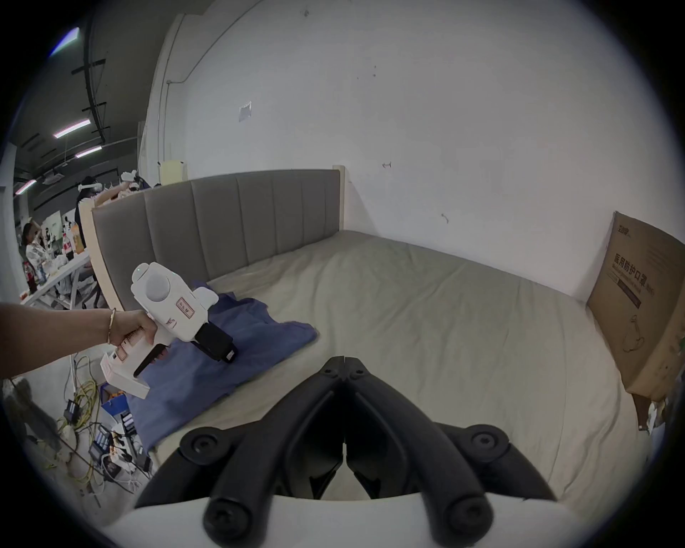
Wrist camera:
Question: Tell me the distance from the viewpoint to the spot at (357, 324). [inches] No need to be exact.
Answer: Around 18 in.

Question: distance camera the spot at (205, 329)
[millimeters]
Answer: Around 285 mm.

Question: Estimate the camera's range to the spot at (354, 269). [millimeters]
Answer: Around 721 mm.

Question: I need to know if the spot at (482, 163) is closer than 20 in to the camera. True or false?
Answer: False.

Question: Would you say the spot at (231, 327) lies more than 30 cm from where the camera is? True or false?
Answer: True.

